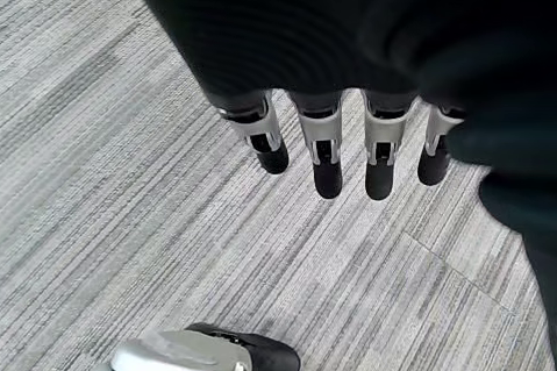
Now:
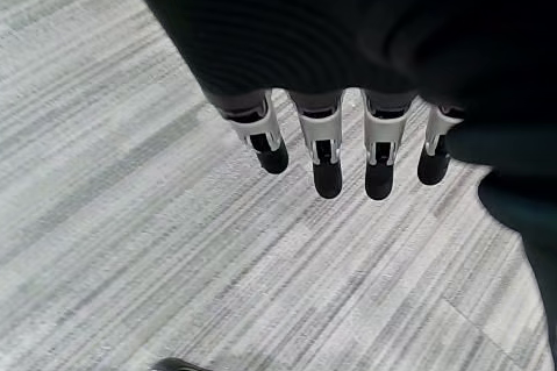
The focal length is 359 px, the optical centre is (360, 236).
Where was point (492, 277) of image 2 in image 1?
[453, 208]
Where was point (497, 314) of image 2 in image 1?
[459, 244]
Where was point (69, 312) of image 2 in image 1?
[2, 278]
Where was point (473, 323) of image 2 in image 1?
[436, 255]
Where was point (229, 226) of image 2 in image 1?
[167, 174]
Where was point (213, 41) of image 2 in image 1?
on the gripper
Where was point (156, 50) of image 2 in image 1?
out of view
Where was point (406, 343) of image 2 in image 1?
[369, 280]
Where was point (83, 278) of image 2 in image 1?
[11, 242]
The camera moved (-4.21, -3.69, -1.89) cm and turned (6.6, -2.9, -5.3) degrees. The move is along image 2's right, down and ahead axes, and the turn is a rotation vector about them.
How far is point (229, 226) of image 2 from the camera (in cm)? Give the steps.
Match in image 1: (167, 174)
Lens distortion: small
Without the rotation = (167, 174) rotated by (-6.6, 2.9, 5.3) degrees = (197, 201)
Shift in x = 197 - 229 = -32 px
Pixels from centre = 197 - 360 = -163 px
Depth = (focal length * move right - pixels from centre * move ahead) / shift = (359 * (-4.21) - (-163) * (-1.89)) / (-32) = (-1511.39 - 308.07) / (-32) = -1819.46 / (-32) = 56.9 cm
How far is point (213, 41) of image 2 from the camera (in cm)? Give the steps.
Match in image 1: it moves with the camera, so can't triangulate
Depth ~ 7.3 cm
